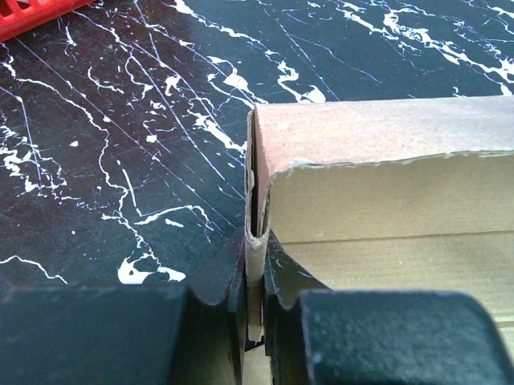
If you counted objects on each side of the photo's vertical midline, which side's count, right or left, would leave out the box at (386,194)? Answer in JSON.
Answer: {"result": "left"}
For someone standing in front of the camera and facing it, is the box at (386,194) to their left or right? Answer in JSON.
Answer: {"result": "left"}
